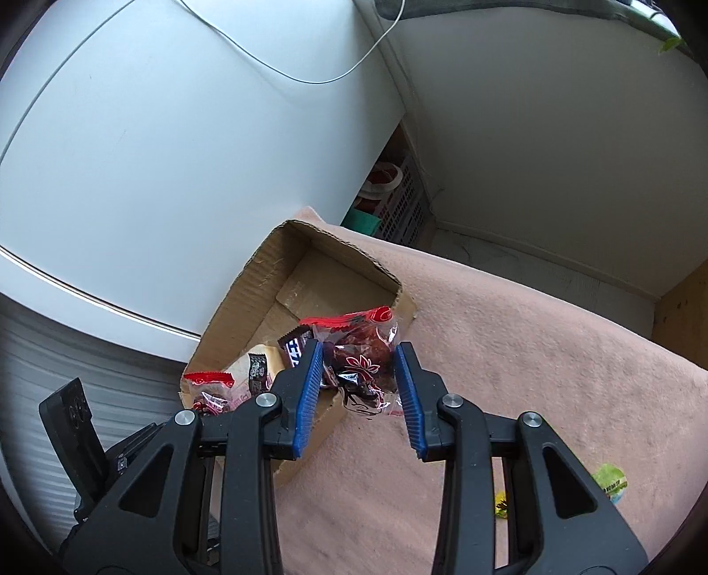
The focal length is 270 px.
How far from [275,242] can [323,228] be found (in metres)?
0.089

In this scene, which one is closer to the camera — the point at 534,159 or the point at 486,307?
the point at 486,307

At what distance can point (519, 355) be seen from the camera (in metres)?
0.198

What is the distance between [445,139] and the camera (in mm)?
592

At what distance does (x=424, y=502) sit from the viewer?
180mm

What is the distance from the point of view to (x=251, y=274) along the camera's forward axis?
0.295m

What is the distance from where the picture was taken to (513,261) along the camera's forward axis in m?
0.885

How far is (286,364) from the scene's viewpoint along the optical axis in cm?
27.2

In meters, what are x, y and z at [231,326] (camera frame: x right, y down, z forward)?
(-0.148, 0.055, 0.300)

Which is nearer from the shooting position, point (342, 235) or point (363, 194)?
point (342, 235)

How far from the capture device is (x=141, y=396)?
1.219ft

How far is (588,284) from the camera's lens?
0.729 m

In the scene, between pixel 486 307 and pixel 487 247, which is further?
pixel 487 247

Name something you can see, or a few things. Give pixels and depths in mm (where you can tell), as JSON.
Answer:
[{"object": "pink cloth", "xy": [531, 336], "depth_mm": 199}, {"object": "dark chocolate bar", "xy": [294, 347]}, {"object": "plastic crate", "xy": [398, 199], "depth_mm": 723}, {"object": "open cardboard box", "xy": [248, 283], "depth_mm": 296}]

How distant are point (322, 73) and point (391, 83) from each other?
21.9cm

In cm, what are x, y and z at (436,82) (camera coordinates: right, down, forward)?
(16.8, -40.6, 43.7)

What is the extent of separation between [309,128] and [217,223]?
0.203 meters

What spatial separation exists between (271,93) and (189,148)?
0.457 ft
